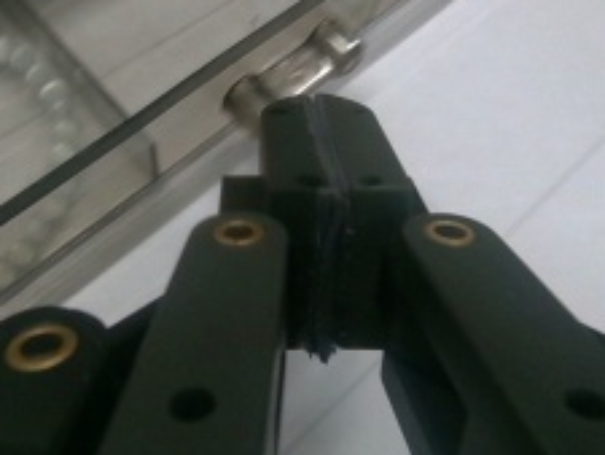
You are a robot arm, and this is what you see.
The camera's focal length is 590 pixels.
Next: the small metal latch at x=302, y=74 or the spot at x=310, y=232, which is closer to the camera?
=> The spot at x=310, y=232.
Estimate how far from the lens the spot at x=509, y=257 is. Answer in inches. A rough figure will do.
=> Approx. 3 in.
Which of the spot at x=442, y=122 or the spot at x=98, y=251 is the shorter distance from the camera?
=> The spot at x=98, y=251.
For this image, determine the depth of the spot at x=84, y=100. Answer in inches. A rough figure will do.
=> Approx. 5 in.
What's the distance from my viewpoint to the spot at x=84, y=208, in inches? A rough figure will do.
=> Approx. 5 in.
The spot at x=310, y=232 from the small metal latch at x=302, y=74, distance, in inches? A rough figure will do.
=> Approx. 2 in.
